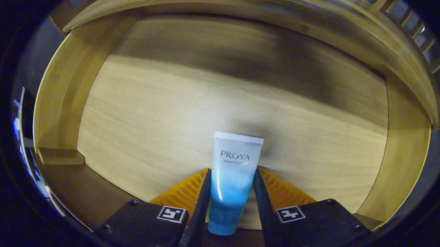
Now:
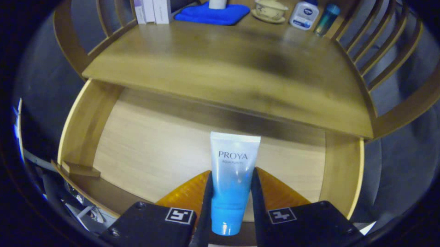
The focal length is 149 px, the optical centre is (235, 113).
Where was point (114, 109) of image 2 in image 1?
[103, 66]
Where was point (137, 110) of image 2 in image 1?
[133, 63]
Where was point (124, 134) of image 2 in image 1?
[112, 99]
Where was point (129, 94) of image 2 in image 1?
[125, 44]
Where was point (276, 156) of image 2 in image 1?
[342, 136]
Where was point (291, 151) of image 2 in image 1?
[358, 129]
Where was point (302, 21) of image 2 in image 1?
out of view
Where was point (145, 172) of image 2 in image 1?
[137, 158]
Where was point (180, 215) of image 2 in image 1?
on the gripper
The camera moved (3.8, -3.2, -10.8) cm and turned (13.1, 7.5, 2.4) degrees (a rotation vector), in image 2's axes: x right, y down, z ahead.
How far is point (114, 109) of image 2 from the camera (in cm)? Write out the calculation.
Same point in image 1: (103, 66)
Lens distortion: too large to triangulate
Depth by eye ≈ 25.0 cm
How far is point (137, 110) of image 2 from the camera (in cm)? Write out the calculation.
Same point in image 1: (133, 63)
Lens distortion: too large to triangulate
Depth by eye ≈ 26.2 cm
